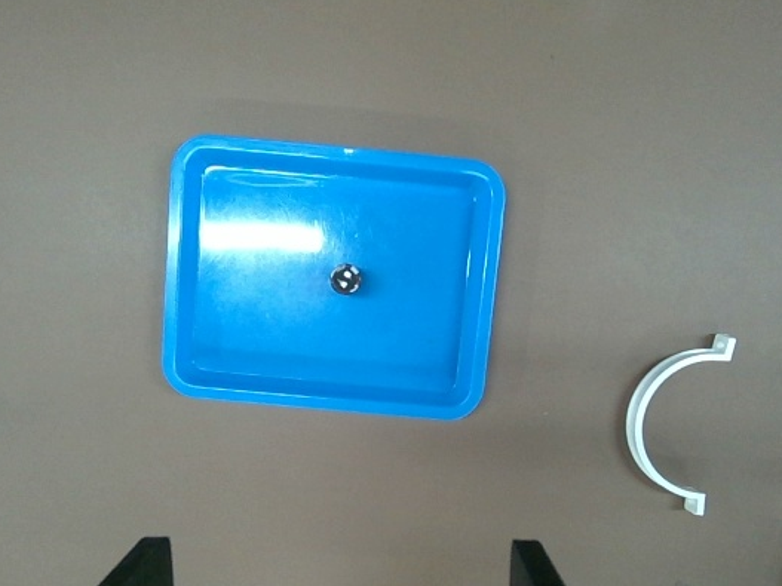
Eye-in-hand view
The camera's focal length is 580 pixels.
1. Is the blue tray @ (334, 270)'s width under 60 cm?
Yes.
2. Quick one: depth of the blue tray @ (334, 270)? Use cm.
56.5
